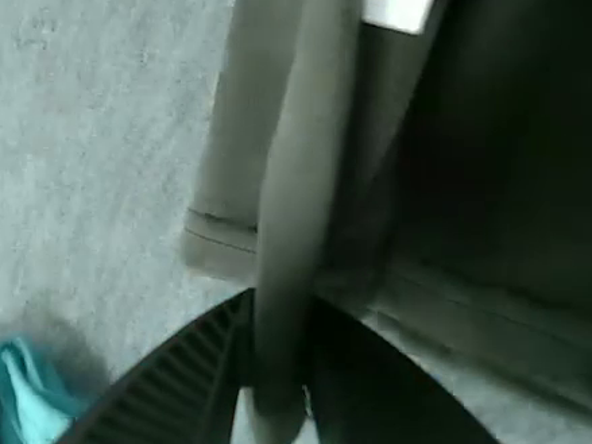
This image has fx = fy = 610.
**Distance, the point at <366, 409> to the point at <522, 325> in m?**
0.048 metres

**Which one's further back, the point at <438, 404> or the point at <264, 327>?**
The point at <264, 327> is more distant.

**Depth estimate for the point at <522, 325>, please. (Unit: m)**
It's about 0.128 metres away.

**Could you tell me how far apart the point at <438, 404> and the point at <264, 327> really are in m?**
Roughly 0.038 metres in a straight line.

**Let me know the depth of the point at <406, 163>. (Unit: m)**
I'd say 0.141 metres.

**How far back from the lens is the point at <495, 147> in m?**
0.129 metres.

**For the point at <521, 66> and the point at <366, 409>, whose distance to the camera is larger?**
The point at <521, 66>, it's more distant.

